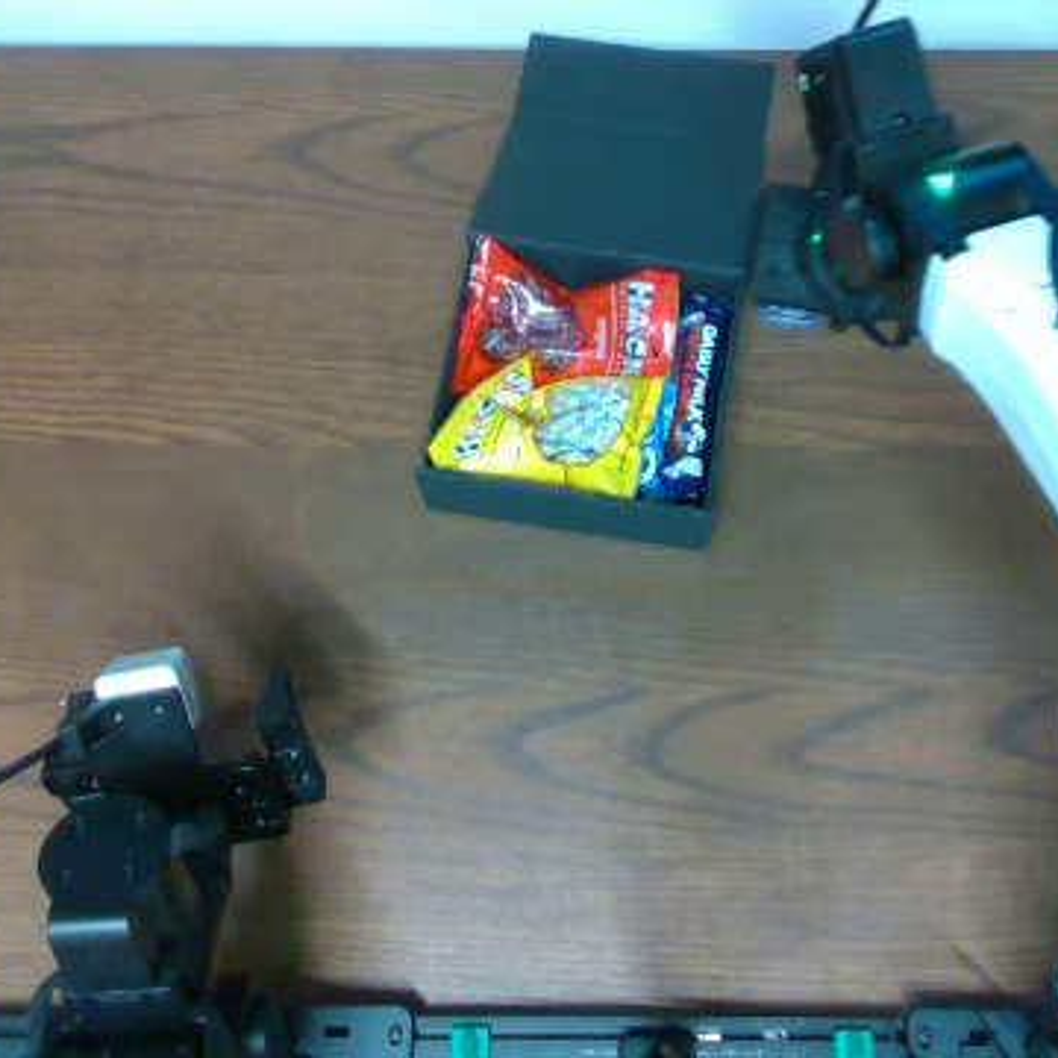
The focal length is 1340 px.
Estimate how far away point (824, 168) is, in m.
0.677
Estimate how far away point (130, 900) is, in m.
0.574
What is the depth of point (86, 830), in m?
0.598
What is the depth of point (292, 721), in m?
0.715
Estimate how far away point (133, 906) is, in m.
0.575
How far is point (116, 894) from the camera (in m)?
0.575
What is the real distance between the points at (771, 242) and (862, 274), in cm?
15.3
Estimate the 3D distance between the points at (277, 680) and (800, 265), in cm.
37.5
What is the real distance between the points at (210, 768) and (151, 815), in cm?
9.5
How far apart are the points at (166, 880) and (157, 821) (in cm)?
2.6
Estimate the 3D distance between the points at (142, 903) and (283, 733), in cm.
14.8
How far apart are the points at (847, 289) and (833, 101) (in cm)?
10.1
